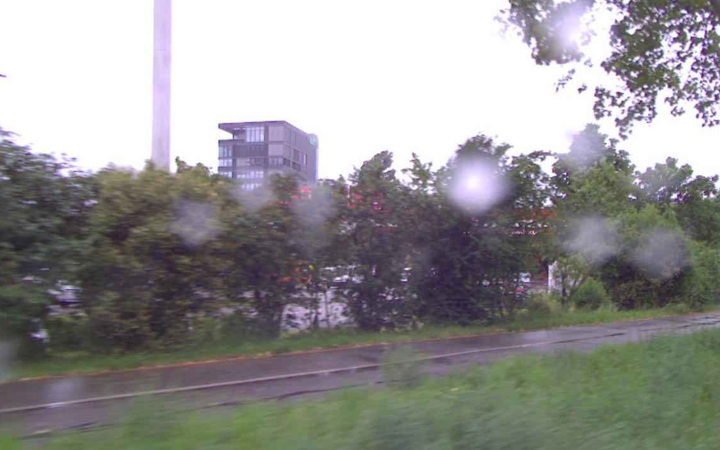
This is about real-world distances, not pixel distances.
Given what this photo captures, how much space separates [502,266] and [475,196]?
102 inches

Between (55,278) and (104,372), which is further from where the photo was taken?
(55,278)

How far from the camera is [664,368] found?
6.51 metres

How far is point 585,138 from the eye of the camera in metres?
35.8

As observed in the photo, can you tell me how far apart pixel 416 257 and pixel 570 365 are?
657 cm

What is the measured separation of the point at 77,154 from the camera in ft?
35.1

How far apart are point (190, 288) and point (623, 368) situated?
24.4 feet

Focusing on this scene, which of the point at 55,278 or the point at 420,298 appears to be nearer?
the point at 55,278

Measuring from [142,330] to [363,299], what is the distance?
6.03 meters

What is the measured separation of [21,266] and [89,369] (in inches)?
72.9

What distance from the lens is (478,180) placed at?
619 inches

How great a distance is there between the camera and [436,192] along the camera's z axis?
16114 mm

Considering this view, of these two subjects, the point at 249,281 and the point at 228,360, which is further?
the point at 249,281

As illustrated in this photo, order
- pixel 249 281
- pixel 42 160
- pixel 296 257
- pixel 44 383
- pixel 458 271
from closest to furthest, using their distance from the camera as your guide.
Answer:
pixel 44 383 < pixel 42 160 < pixel 249 281 < pixel 296 257 < pixel 458 271

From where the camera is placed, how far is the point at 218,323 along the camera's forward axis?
491 inches

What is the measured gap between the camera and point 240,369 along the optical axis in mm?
8904

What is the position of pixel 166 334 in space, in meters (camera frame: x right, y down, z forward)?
(-3.24, 1.77, 10.55)

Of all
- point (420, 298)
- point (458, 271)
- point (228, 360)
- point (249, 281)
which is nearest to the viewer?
point (228, 360)

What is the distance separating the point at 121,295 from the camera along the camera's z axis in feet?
33.6

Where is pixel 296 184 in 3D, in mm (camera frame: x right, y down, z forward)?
(-1281, -794, 12918)

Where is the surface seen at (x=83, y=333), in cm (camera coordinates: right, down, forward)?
(-444, 169, 1016)

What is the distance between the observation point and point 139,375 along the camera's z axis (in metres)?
8.55

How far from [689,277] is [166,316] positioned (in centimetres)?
2050
